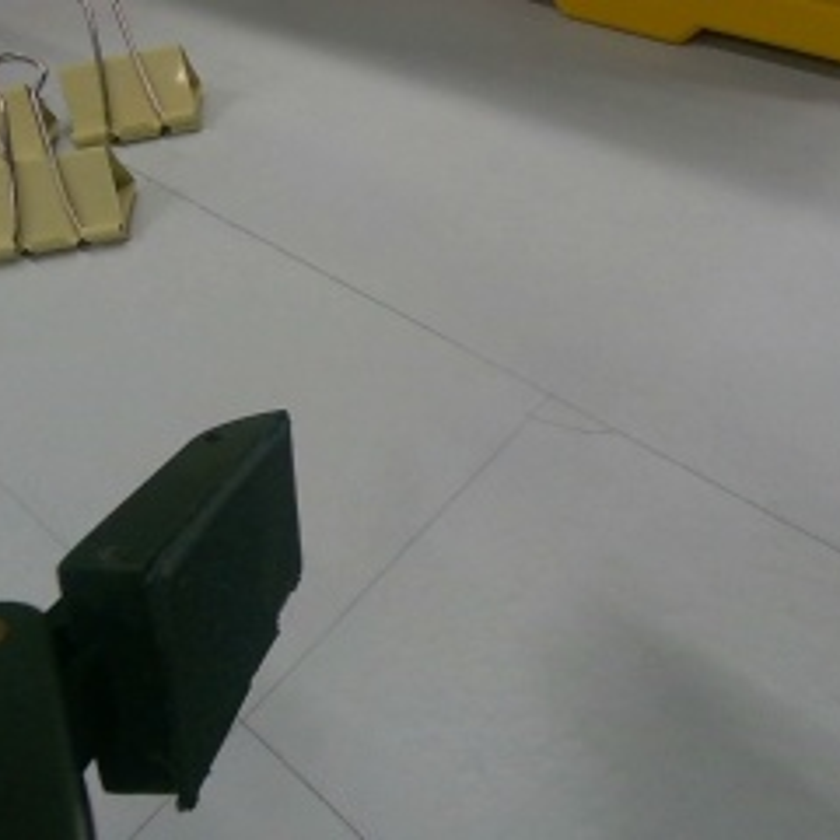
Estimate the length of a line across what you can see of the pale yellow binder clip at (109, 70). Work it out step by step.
Physical size ≈ 4.2 cm
Endpoints: (60, 75), (189, 64)
Size in the image = √((189 − 60)² + (75 − 64)²) = 129 px
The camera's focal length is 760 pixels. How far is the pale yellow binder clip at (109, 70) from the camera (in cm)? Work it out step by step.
Depth = focal length × physical size ÷ size in the image = 760 × 4.2 ÷ 129 = 24.7 cm
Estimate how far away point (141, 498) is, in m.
0.075
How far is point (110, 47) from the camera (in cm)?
30.6
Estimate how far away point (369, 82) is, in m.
0.274
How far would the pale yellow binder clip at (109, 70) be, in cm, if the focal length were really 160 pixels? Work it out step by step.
Depth = focal length × physical size ÷ size in the image = 160 × 4.2 ÷ 129 = 5.2 cm
